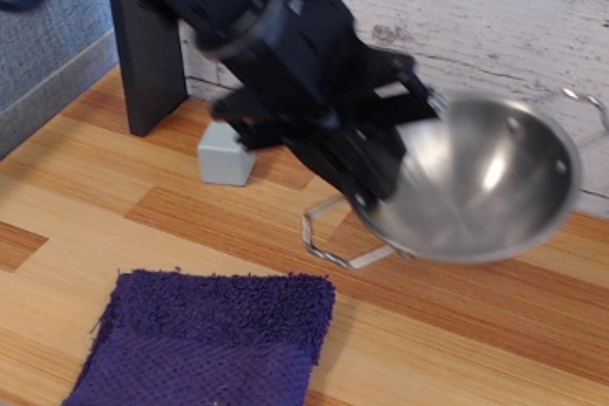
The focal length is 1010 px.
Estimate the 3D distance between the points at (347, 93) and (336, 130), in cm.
2.1
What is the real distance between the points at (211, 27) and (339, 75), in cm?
5.6
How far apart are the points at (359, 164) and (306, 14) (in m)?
0.066
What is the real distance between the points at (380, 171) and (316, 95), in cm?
4.7
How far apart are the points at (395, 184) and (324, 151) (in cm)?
3.4
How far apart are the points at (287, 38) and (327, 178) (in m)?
0.076
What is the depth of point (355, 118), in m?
0.402
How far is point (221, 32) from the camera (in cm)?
36.6
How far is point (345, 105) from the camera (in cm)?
40.2
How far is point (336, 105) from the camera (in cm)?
40.5
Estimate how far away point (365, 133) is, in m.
0.407
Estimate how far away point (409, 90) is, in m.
0.386
